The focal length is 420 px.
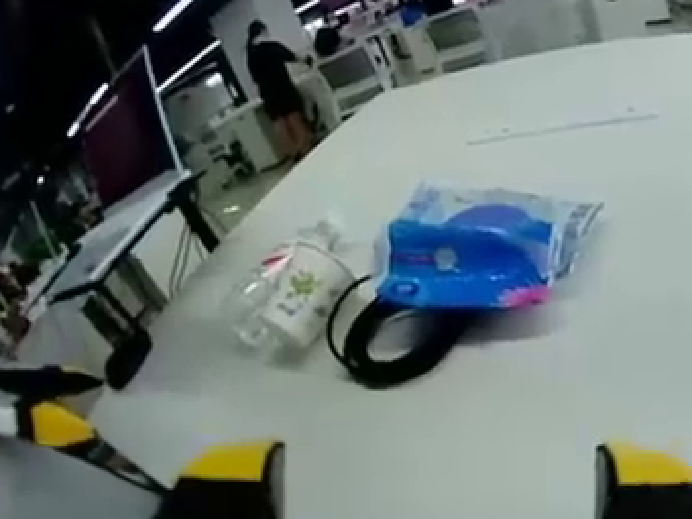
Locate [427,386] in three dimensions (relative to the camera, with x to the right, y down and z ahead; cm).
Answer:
(5.6, 9.1, 28.0)

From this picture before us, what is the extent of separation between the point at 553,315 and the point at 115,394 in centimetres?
57.3

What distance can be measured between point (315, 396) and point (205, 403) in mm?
143

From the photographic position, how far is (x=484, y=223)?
1.253ft

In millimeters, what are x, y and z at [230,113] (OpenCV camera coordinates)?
(-1366, -1637, 4379)

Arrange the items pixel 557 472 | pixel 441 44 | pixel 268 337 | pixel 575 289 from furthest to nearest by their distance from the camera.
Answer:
pixel 441 44, pixel 268 337, pixel 575 289, pixel 557 472

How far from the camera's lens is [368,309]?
0.367 meters

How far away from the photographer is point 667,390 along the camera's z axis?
17.7cm

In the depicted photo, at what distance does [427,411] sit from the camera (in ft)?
0.858

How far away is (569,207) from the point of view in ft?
1.084

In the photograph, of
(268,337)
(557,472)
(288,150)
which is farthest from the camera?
(288,150)

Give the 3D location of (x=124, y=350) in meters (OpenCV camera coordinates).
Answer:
(-0.343, 0.132, 0.553)

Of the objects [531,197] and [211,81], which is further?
[211,81]

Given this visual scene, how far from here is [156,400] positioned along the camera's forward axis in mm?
443

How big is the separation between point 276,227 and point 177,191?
17.8cm

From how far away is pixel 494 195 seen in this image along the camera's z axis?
0.407 metres

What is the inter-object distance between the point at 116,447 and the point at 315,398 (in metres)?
0.296

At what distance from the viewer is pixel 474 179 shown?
0.491 m

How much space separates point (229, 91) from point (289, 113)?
7.008ft

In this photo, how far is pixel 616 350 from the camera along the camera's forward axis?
21.9 centimetres

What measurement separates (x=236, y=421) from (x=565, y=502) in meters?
0.280

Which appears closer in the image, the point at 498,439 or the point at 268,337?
the point at 498,439
